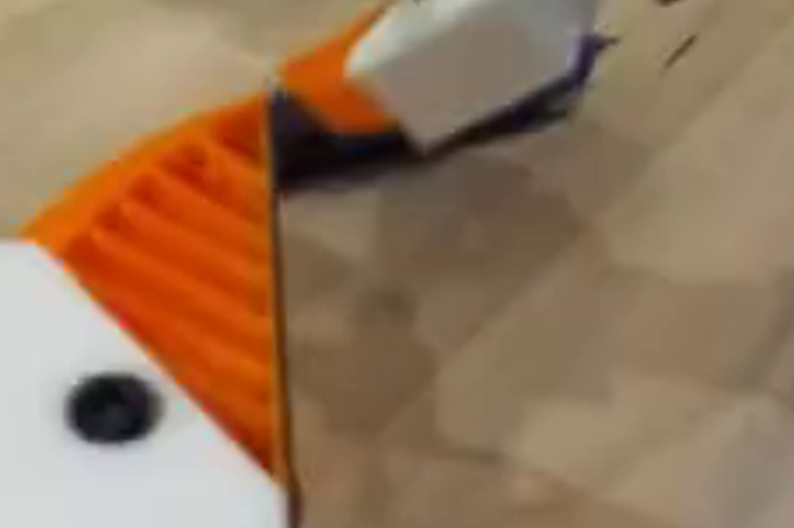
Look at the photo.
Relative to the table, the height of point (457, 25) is 15 centimeters.
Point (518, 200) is 0 centimeters above the table.
